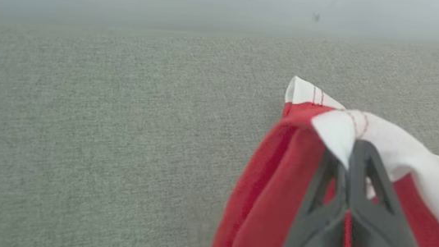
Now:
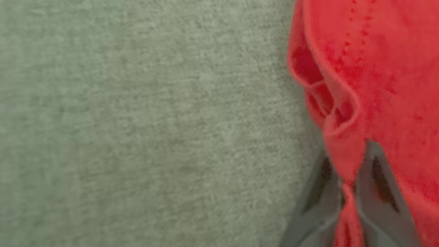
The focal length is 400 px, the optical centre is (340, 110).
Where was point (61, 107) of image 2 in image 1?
[139, 239]
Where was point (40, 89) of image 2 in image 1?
[129, 229]
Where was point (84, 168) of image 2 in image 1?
out of view
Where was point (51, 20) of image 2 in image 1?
[135, 195]
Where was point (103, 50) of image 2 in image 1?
[159, 211]
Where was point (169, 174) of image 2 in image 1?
out of view
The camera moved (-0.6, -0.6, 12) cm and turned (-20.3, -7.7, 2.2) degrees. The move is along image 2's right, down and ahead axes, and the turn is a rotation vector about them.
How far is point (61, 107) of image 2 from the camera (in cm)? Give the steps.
In image 1: (139, 239)
Lens distortion: small
Without the rotation = (139, 239) rotated by (20.3, 7.7, -2.2) degrees = (212, 96)
Disparity in x = 212 - 61 = 151 px
Pixels from centre = 212 - 340 = -128 px
Depth = (focal length * move right - pixels from centre * move ahead) / disparity = (400 * (-0.6) - (-128) * 12) / 151 = (-240 - (-1536)) / 151 = 1296 / 151 = 8.6 cm
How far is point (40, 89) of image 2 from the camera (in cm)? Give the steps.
In image 1: (129, 229)
Lens distortion: too large to triangulate
Depth by eye ~ 8.6 cm
